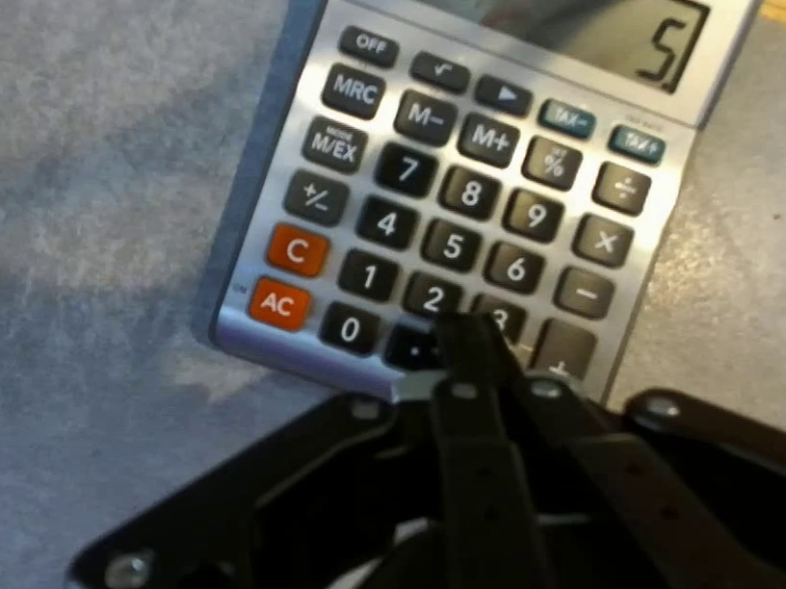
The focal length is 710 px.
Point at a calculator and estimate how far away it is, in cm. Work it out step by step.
Location: (520, 56)
Edge pixels: (301, 70), (674, 203)
Apparent size = sqrt((674 - 301)**2 + (203 - 70)**2) = 396 px
Real size ~ 10.1 cm
Depth = focal length * real size / apparent size = 710 * 10.1 / 396 = 18.1 cm
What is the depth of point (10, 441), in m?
0.187
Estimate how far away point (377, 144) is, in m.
0.179
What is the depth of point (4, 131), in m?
0.188
